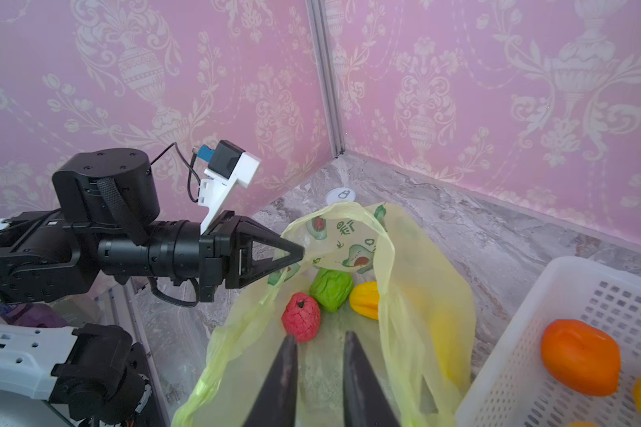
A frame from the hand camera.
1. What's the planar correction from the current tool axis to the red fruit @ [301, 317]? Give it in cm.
Shift 2.3 cm left and 26.9 cm down.
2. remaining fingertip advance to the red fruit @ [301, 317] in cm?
The red fruit @ [301, 317] is 23.8 cm ahead.
